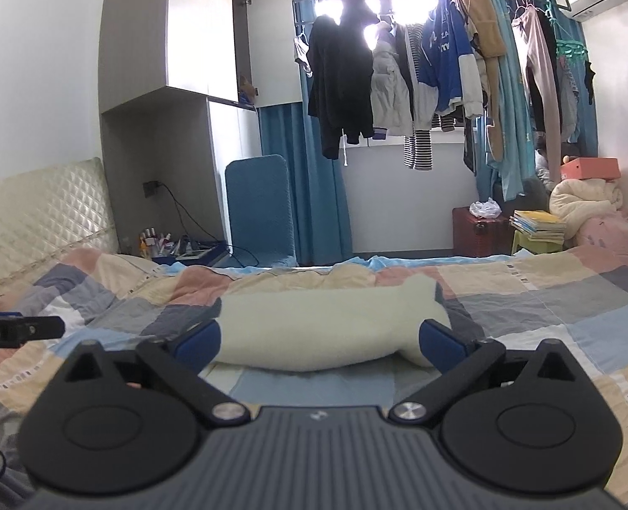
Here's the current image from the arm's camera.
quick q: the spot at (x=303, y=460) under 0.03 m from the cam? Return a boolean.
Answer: False
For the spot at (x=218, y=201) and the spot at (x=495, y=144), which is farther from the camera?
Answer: The spot at (x=218, y=201).
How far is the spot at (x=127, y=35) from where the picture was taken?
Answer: 1.01 m.
